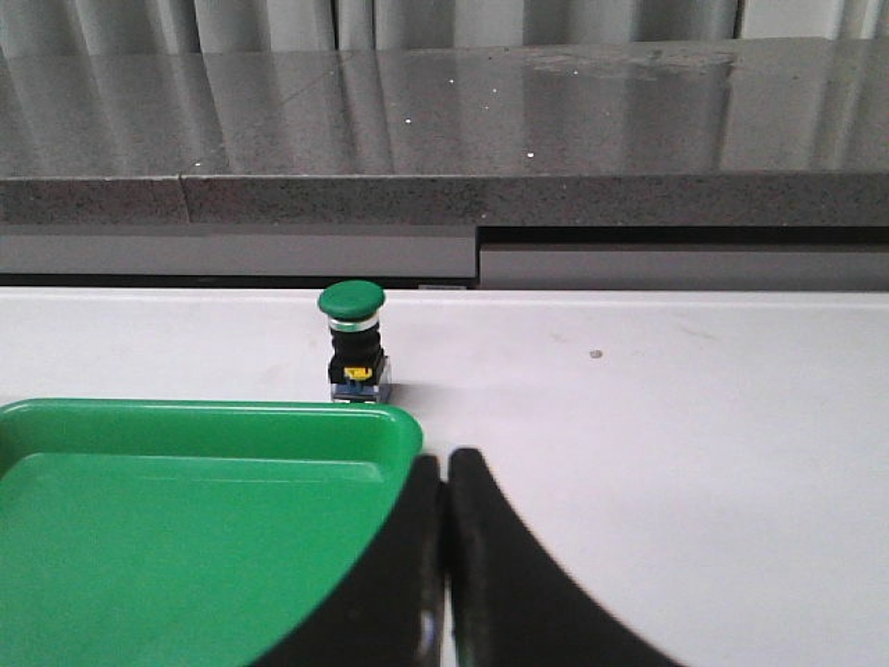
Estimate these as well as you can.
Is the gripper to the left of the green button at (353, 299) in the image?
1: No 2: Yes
1
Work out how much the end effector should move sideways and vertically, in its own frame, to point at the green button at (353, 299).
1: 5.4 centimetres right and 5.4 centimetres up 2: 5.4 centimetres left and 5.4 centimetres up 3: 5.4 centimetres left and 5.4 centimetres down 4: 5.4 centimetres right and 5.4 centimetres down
3
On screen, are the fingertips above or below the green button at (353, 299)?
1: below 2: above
1
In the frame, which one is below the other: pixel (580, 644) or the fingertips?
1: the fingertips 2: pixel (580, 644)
2
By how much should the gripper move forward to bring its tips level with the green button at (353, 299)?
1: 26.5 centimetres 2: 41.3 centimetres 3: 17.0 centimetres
1
